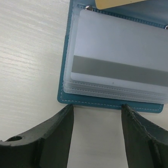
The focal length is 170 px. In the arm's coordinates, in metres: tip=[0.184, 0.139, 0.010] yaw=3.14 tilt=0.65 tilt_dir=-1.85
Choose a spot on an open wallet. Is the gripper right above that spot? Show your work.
Open wallet: at (65, 72)
Where the gripper would land: (96, 106)
Gap right in the picture ≈ -0.026 m
Gap up in the picture ≈ 0.034 m
Picture right, in the arm's axes = (cos(yaw), sin(yaw)) = (cos(3.14), sin(3.14)) = (-1.000, 0.002)
Picture up, in the arm's axes = (-sin(yaw), cos(yaw)) = (-0.002, -1.000)
Move = gap right × picture right + gap up × picture up = -0.026 × (-1.000, 0.002) + 0.034 × (-0.002, -1.000) = (0.026, -0.034) m
Goal = tip + move = (0.184, 0.139) + (0.026, -0.034) = (0.210, 0.105) m
Distance to move = √(0.026² + (-0.034)²) = 0.043 m
Lined up (within 0.02 m)? 0.043 ≥ 0.02, so no
